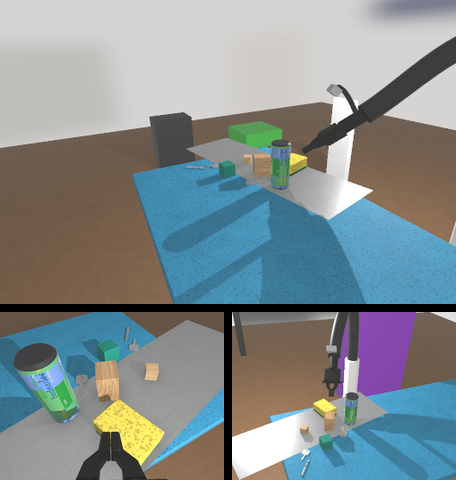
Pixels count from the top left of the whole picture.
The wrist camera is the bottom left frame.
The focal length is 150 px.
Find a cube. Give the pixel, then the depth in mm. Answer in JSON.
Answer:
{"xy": [108, 351], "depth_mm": 337}

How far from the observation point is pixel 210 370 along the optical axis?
0.337m

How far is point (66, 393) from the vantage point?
0.734 feet

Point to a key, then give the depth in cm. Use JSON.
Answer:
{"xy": [81, 382], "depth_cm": 33.0}

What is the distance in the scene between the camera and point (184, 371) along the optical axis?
340mm

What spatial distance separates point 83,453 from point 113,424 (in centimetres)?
7.0

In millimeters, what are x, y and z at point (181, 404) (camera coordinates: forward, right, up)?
(286, 133, -16)

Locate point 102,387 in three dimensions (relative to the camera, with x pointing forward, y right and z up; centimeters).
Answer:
(26.5, -1.8, 1.4)

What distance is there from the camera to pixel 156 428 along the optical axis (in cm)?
21.7

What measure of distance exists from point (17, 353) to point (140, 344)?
312 millimetres

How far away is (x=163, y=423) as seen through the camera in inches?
10.36

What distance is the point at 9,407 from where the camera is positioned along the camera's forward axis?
0.302 m

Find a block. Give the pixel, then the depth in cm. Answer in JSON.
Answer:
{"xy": [107, 380], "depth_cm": 25.2}

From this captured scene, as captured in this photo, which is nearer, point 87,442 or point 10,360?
point 87,442

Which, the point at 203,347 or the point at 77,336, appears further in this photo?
the point at 77,336

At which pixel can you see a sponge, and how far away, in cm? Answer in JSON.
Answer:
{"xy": [129, 429], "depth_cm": 21.8}

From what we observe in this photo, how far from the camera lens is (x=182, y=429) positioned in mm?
255

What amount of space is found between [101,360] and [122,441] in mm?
235

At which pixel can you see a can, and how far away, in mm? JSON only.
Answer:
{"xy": [47, 380], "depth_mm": 187}

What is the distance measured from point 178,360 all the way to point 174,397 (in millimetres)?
118

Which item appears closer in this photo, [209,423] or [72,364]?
[209,423]

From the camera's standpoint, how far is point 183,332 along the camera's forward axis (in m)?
0.439
